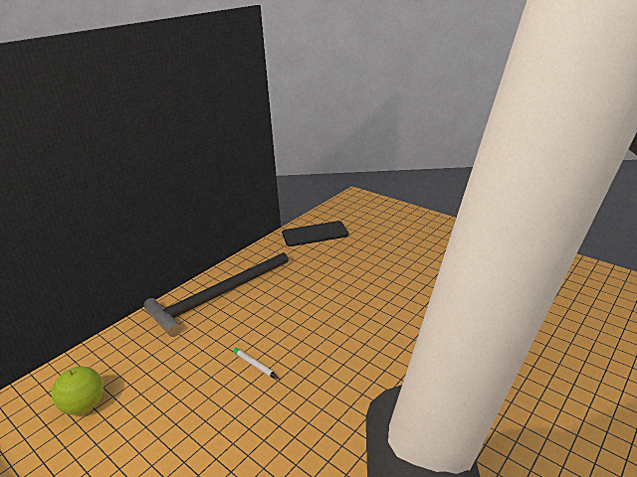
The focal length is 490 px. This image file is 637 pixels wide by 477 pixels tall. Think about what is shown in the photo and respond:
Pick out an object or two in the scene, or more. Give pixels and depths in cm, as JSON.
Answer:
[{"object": "phone", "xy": [315, 234], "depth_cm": 120.9}, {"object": "hammer", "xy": [207, 294], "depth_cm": 99.2}, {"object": "pen", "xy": [255, 363], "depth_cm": 83.8}]

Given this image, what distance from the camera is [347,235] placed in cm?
120.4

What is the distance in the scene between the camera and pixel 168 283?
4.798 ft

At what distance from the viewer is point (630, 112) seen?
0.262 meters

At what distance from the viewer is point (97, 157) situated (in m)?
1.173

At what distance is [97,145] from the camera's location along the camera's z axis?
1164 millimetres

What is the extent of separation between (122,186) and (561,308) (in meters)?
1.052

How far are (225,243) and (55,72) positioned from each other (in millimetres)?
714

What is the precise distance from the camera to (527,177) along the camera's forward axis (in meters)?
0.287

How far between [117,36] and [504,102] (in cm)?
108.0

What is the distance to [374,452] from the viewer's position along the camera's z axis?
474 millimetres

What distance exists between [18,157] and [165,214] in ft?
1.344

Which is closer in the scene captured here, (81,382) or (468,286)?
(468,286)

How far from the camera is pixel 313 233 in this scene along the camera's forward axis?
1214 mm

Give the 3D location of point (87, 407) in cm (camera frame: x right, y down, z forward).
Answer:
(-35.6, 26.1, 75.1)

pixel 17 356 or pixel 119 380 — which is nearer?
pixel 119 380

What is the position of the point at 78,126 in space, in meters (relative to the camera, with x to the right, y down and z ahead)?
(-0.550, -0.256, 1.117)

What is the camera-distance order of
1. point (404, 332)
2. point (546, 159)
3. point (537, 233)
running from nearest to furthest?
point (546, 159), point (537, 233), point (404, 332)
